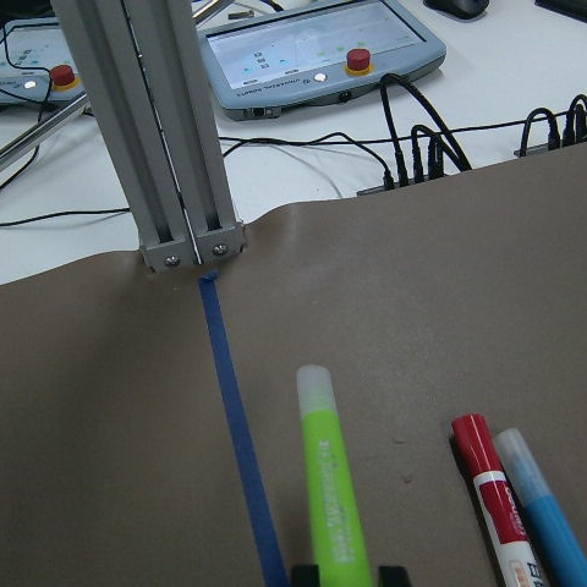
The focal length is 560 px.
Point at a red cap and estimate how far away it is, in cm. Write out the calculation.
Position in the image: (472, 434)
Opposite edges: (465, 416), (485, 471)
Span in the image = √((485 − 465)² + (471 − 416)²) = 59 px
True span ≈ 2.9 cm
Distance = focal length × true span ÷ span in the image = 560 × 2.9 ÷ 59 = 27.5 cm
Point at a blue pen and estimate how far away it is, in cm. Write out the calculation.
Position in the image: (564, 557)
Opposite edges: (528, 520), (558, 505)
Span in the image = √((558 − 528)² + (520 − 505)²) = 34 px
True span ≈ 1.5 cm
Distance = focal length × true span ÷ span in the image = 560 × 1.5 ÷ 34 = 24.7 cm
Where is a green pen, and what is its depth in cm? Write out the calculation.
Position in the image: (336, 531)
Opposite edges: (307, 482), (348, 474)
Span in the image = √((348 − 307)² + (482 − 474)²) = 42 px
True span ≈ 1.5 cm
Distance = focal length × true span ÷ span in the image = 560 × 1.5 ÷ 42 = 20.0 cm
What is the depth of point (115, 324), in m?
0.360
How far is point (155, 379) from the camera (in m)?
0.330
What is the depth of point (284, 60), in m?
0.736
